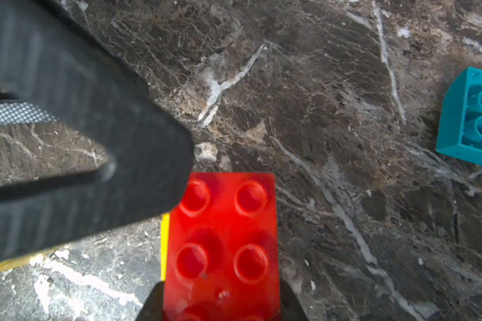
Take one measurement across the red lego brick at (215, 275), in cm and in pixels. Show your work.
Actual size ≈ 3.1 cm
Edges: (166, 275), (278, 275)
Apparent size = 278 - 166 = 112 px
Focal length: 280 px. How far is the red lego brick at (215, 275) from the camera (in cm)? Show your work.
Distance from the camera = focal length × actual size / apparent size = 280 × 3.1 / 112 = 7.8 cm
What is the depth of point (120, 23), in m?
0.21
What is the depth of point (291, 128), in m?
0.19
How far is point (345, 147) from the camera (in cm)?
18.7
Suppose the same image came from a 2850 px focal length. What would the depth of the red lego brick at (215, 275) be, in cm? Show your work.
Distance from the camera = focal length × actual size / apparent size = 2850 × 3.1 / 112 = 78.9 cm
